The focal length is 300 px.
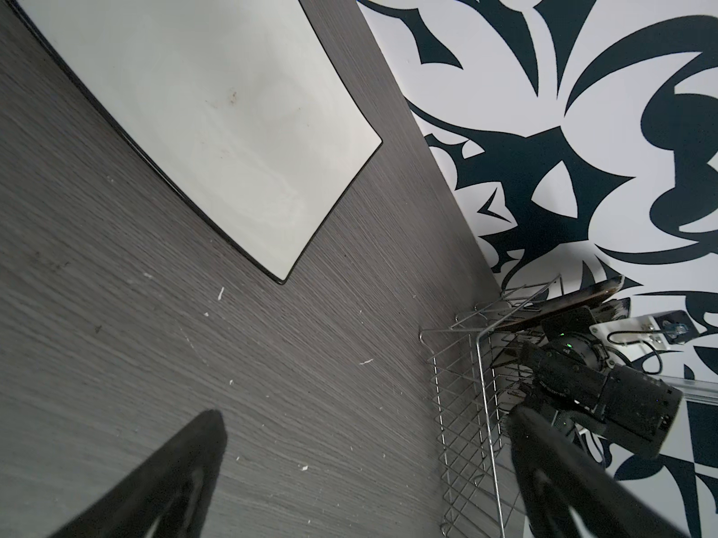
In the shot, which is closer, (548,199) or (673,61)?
(673,61)

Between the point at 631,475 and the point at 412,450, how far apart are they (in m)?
0.658

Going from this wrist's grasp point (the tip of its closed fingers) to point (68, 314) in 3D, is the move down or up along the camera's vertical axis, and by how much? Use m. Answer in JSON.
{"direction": "up", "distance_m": 0.023}

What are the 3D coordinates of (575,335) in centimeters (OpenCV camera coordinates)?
(27.5, 7.8, 38.0)

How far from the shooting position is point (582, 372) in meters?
0.323

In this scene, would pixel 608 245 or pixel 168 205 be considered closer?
pixel 168 205

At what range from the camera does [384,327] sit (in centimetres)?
38.9

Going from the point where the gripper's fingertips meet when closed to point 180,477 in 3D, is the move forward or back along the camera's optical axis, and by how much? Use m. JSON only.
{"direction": "back", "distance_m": 0.017}

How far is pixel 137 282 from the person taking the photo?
0.207 m

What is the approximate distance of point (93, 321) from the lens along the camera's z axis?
0.190m

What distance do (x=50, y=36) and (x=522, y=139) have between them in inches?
20.76

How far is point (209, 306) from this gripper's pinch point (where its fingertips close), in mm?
187

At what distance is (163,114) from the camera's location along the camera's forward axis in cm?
21.2

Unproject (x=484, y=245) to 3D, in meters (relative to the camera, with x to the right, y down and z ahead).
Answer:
(0.279, -0.049, 0.662)

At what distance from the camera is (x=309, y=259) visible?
0.311 meters

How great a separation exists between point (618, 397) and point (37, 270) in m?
0.478

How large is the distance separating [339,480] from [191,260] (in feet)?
0.841

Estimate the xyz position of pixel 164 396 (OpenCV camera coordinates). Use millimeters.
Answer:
(-136, 83, 215)

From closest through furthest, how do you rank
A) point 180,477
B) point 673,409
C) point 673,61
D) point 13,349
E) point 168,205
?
point 180,477 < point 13,349 < point 168,205 < point 673,409 < point 673,61

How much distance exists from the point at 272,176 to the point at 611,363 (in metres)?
0.450

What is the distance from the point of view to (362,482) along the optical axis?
349mm

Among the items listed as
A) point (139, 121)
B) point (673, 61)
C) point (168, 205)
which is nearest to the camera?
point (139, 121)

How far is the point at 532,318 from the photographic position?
49.1 centimetres

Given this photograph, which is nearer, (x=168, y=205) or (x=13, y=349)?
(x=13, y=349)

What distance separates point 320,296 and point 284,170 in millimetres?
123

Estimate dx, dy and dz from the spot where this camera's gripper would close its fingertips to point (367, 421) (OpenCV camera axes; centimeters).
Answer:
(1.0, 11.9, 26.3)

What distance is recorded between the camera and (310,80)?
0.991ft
